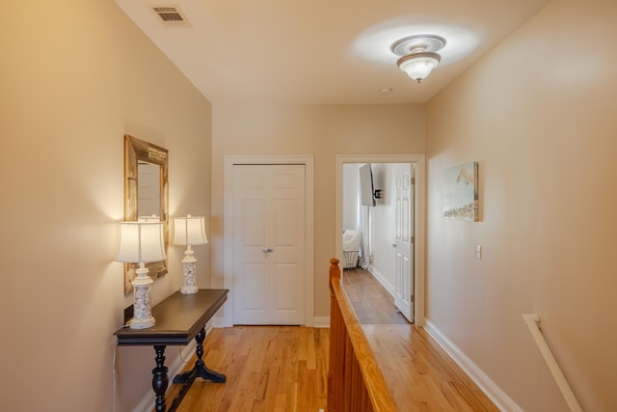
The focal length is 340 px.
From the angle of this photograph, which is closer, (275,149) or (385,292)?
(275,149)

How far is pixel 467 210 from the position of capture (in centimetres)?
309

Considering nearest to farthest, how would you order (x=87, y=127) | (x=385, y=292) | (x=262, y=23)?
(x=87, y=127), (x=262, y=23), (x=385, y=292)

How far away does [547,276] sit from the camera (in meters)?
2.11

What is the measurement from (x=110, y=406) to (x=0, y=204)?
1.43m

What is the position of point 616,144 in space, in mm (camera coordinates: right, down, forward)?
(1479, -296, 1633)

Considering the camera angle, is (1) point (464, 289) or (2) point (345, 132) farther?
(2) point (345, 132)

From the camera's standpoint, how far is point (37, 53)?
149cm

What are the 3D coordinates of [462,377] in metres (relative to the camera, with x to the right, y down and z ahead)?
(1.37, 1.53, 3.03)

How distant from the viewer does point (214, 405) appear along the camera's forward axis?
262 cm

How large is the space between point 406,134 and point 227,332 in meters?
3.28

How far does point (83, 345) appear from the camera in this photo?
5.87ft

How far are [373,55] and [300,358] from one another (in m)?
2.92

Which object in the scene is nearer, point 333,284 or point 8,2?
point 8,2

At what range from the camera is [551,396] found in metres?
2.02

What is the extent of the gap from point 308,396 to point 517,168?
236 centimetres

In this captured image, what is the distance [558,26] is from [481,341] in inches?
93.4

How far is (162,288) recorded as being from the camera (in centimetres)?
277

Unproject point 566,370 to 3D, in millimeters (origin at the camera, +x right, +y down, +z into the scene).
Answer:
(1463, 935, 1929)

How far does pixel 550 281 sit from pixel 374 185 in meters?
5.29

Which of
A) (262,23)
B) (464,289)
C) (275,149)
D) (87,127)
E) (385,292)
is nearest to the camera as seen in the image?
(87,127)

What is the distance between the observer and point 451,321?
3.47 meters

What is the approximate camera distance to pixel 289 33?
2492 mm
